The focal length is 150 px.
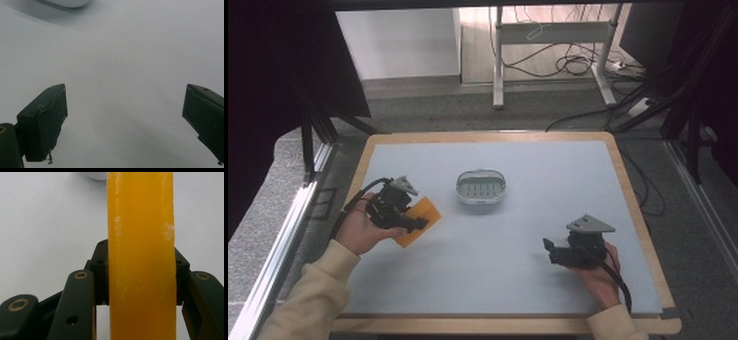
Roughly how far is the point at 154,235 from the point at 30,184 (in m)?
0.240

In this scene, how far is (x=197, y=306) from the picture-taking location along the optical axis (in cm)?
6.4

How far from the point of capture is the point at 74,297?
6.3 cm

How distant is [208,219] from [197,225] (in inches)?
0.81

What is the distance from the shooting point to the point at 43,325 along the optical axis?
2.58 inches

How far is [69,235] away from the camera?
22.0 cm

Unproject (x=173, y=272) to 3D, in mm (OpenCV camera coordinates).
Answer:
(31, 8, 74)

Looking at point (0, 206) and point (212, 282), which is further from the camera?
point (0, 206)

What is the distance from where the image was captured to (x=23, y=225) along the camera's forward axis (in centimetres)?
22.6

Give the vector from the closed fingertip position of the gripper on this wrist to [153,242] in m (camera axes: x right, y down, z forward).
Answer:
(0.007, -0.002, -0.034)

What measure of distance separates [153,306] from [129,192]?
2.23 inches

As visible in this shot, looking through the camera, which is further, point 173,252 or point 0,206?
point 0,206

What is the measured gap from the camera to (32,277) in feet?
0.688

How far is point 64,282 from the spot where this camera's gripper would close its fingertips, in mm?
130

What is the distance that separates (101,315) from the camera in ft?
0.637

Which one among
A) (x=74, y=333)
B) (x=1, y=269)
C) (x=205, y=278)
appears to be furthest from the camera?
(x=1, y=269)

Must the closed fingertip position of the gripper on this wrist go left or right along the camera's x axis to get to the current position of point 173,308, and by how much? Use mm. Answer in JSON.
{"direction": "right", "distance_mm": 18}

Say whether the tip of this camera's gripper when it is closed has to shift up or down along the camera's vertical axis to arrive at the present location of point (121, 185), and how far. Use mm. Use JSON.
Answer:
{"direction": "up", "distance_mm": 30}

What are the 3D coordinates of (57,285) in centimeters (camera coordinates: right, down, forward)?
(-7.2, 3.8, 20.6)

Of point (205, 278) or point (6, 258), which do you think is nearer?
point (205, 278)

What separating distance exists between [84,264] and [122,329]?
0.470ft

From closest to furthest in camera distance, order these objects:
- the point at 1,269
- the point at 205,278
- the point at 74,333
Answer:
the point at 74,333
the point at 205,278
the point at 1,269

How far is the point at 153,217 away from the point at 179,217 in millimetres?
169

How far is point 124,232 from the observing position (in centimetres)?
7.4

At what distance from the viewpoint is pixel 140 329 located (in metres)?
0.075

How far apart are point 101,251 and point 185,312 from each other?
60mm

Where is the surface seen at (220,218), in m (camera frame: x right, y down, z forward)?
(0.162, -0.056, 0.215)
